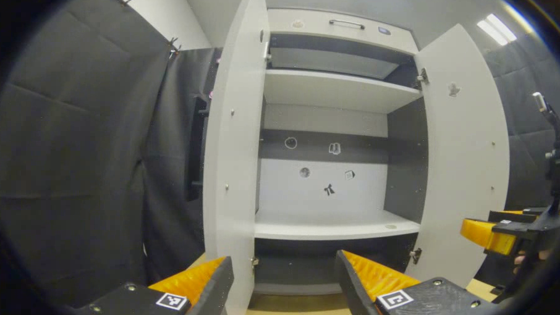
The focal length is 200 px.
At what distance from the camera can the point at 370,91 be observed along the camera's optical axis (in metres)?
0.507

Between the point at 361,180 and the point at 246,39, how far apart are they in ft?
2.037

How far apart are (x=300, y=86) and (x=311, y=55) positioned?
20.5 centimetres

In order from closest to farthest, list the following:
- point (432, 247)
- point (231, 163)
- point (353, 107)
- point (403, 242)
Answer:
point (231, 163)
point (432, 247)
point (403, 242)
point (353, 107)

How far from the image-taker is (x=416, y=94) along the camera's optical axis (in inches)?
18.05

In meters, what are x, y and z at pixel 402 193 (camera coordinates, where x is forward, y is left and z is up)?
(0.549, -0.400, -0.132)

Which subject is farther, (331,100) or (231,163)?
(331,100)

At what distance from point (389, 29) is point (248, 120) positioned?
2.058 ft

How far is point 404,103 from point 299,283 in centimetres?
71.1

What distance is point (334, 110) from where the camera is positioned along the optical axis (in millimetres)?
672

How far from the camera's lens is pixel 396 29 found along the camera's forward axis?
0.461m

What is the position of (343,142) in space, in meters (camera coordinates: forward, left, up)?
(0.670, -0.224, 0.058)

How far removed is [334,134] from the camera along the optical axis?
26.42 inches

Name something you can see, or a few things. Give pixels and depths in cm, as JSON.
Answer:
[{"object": "white shoe cabinet", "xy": [337, 94], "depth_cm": 56.6}]

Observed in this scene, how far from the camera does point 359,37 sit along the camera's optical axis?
464 mm

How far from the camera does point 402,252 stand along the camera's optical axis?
1.502 ft

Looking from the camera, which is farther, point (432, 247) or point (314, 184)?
point (314, 184)

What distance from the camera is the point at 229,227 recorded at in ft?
0.732
